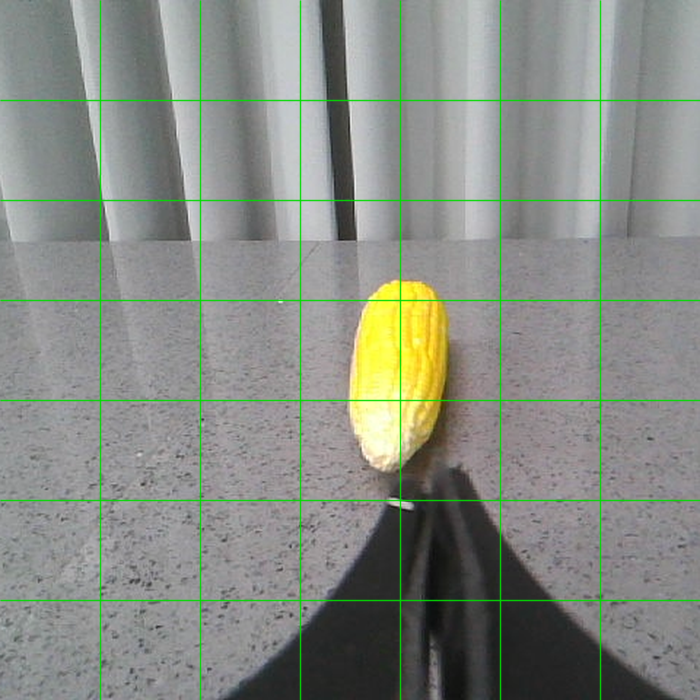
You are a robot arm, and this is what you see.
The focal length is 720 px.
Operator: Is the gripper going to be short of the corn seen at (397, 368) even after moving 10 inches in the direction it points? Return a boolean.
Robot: false
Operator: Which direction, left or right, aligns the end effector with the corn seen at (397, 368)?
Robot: left
